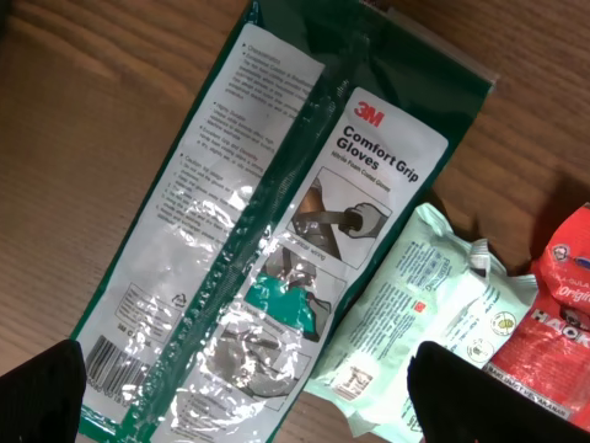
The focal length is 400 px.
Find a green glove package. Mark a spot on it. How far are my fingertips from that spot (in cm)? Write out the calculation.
Where the fingertips would meet: at (240, 363), depth ≈ 9.5 cm
Green glove package: at (332, 115), depth ≈ 21.1 cm
Ahead = object depth - fingertip depth = 21.1 - 9.5 = 11.6 cm
Right of the fingertips ≈ 4.8 cm
Down from the fingertips ≈ -9.0 cm
Straight-line distance = sqrt(ahead^2 + right^2 + down^2) = sqrt(11.6^2 + 4.8^2 + (-9.0)^2) = 15.4 cm
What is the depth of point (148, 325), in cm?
23.2
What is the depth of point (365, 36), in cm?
21.5
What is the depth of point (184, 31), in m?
0.23
